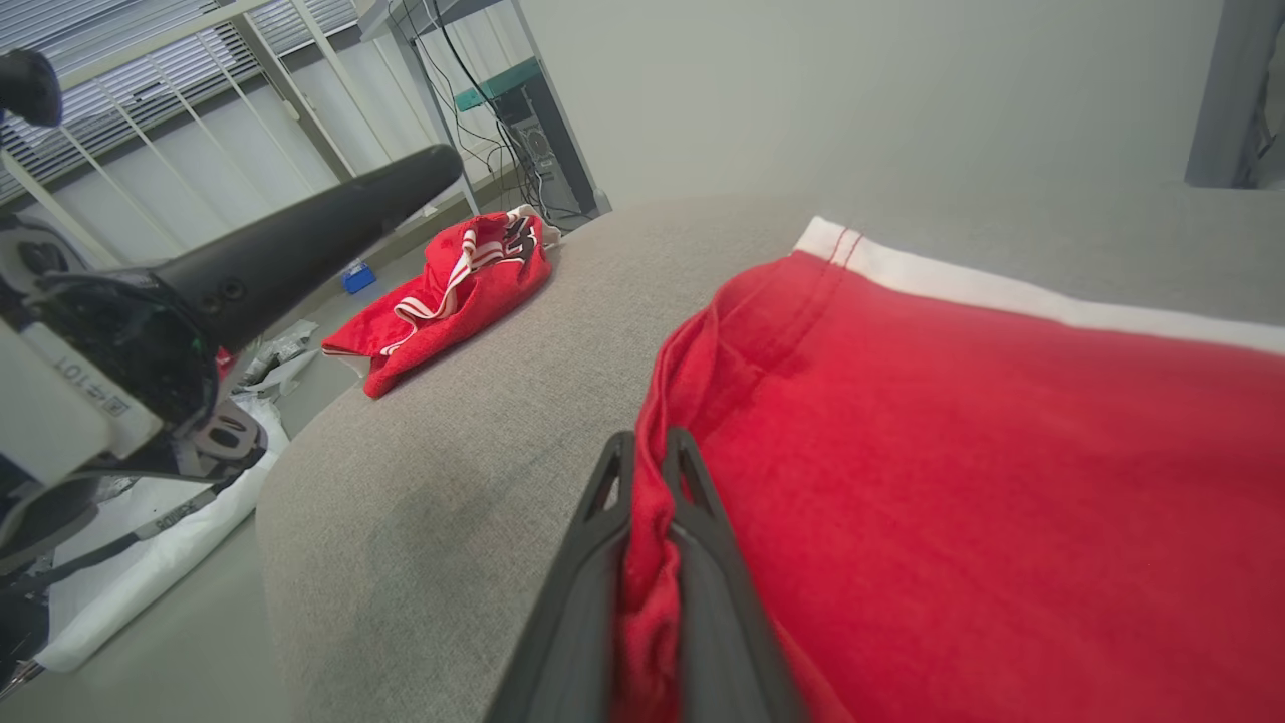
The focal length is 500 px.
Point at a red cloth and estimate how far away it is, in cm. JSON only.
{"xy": [484, 257], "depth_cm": 39.0}
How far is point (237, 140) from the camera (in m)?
2.350
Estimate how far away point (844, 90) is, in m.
0.595
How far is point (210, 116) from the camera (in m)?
2.261
